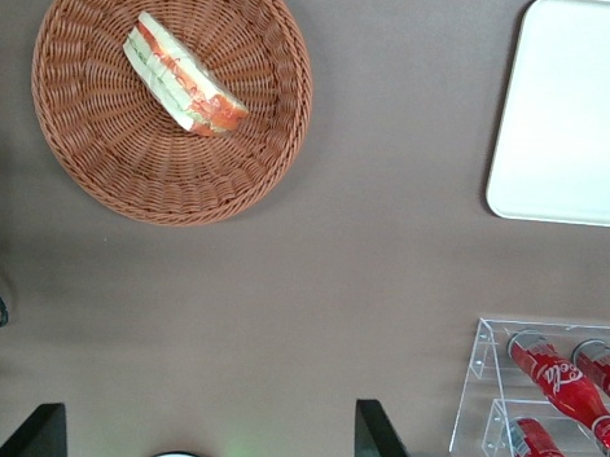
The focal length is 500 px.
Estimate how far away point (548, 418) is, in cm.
68.3
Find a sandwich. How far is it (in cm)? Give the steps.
Position in the image: (183, 73)
Edges: (129, 33), (227, 131)
Span in the image = √((227 − 129)² + (131 − 33)²) = 139 px
Real span ≈ 14.7 cm
Distance = focal length × real span / span in the image = 500 × 14.7 / 139 = 52.9 cm
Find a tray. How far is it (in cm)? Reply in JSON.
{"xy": [578, 113], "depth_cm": 60.6}
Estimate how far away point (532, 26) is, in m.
0.580
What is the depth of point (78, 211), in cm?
60.5
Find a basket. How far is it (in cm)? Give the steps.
Position in the image: (112, 165)
Edges: (31, 82), (311, 82)
Span in the image = 311 − 31 = 280 px
Real span ≈ 28.8 cm
Distance = focal length × real span / span in the image = 500 × 28.8 / 280 = 51.4 cm
